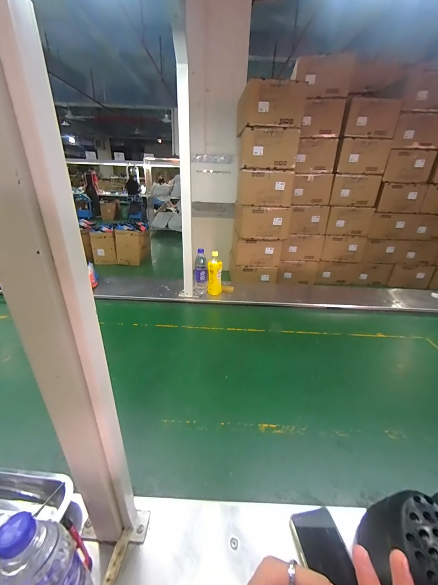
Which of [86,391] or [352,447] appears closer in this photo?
[86,391]

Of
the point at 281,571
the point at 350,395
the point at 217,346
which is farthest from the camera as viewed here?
the point at 217,346

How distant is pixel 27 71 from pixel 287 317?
1.067 metres

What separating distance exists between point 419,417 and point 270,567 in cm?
73.9

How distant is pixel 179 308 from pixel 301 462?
2.595 feet

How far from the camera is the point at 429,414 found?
0.702 meters

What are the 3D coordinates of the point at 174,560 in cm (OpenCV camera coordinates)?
(-7.2, 42.8, 38.8)

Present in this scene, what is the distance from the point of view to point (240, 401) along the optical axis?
713 mm

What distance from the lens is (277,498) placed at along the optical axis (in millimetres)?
485

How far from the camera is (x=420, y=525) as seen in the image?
31.6cm

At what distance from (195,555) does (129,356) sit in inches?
20.69

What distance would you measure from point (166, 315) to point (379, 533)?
0.929m

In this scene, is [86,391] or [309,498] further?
[309,498]

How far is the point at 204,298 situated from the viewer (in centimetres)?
121.6

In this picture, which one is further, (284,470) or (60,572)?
(284,470)

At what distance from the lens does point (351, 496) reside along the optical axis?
488 mm

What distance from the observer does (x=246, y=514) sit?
1.429 ft

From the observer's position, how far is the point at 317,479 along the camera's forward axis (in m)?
0.513

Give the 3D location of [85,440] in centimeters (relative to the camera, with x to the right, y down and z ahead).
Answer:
(-16.5, 18.3, 30.0)

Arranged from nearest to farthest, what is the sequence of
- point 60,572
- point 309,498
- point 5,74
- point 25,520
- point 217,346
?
point 5,74, point 25,520, point 60,572, point 309,498, point 217,346

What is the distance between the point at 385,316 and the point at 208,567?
1.175m

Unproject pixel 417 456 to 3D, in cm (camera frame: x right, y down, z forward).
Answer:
(45.9, 37.9, 55.8)

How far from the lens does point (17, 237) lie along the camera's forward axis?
17.8 cm
